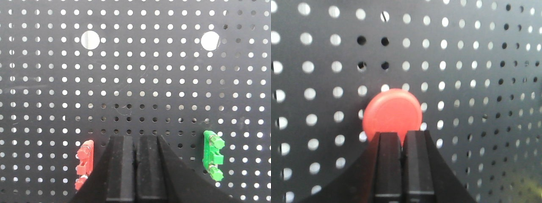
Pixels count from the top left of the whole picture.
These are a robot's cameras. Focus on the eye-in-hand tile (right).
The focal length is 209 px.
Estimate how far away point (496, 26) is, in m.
0.190
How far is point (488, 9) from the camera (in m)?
0.186
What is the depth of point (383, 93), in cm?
13.6
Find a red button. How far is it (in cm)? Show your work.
Pixel: (392, 110)
Endpoints: (364, 111), (422, 120)
Apparent size = √((422 - 364)² + (120 - 111)²) = 59 px
Physical size ≈ 4.1 cm
Depth = focal length × physical size / apparent size = 209 × 4.1 / 59 = 14.5 cm
